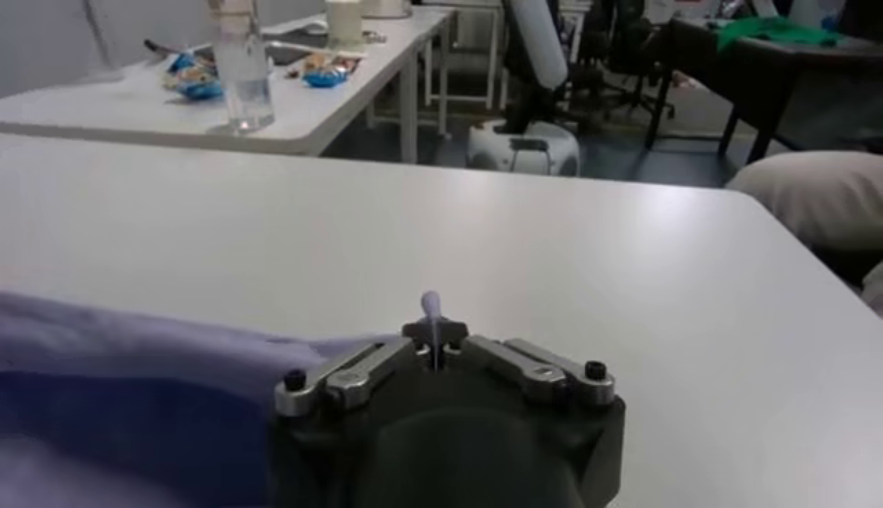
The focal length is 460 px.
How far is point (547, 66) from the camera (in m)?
2.064
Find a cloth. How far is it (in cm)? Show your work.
Pixel: (774, 29)
Endpoints: (718, 35), (819, 30)
Size in pixels = √((819 − 718)² + (35 − 30)²) = 101 px
Actual size ≈ 45.4 cm
Depth = focal length × actual size / size in pixels = 460 × 45.4 / 101 = 206.8 cm
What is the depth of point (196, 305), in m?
0.353
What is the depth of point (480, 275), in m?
0.394
